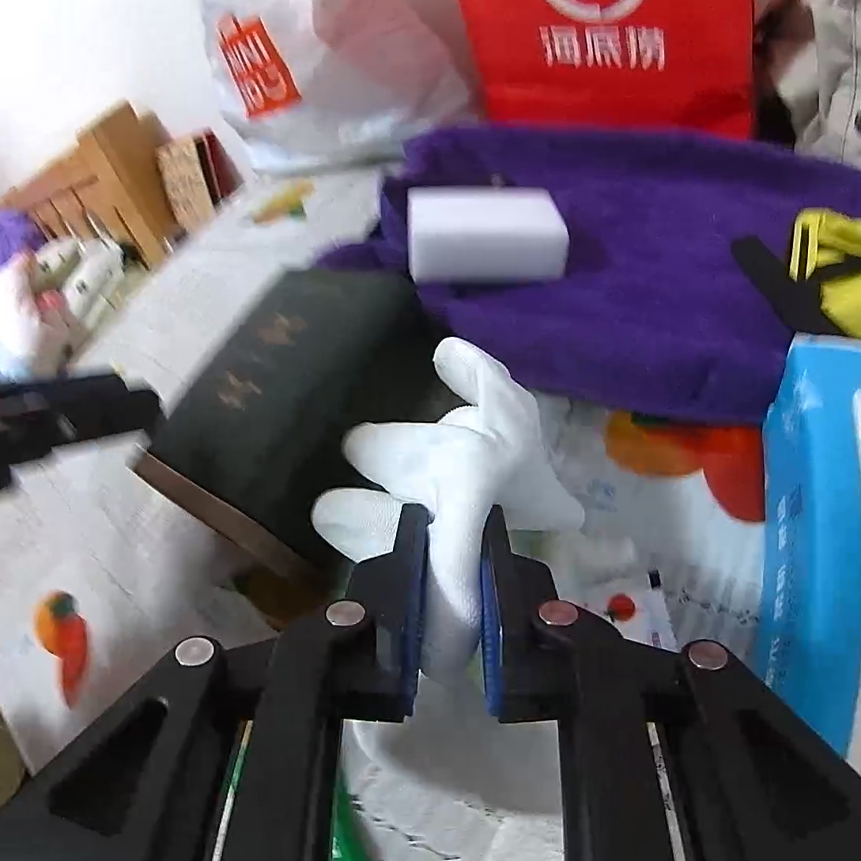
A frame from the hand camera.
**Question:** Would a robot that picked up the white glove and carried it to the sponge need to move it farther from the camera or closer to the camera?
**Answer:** farther

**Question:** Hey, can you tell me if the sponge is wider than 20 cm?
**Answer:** no

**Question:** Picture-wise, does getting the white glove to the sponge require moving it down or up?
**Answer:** up

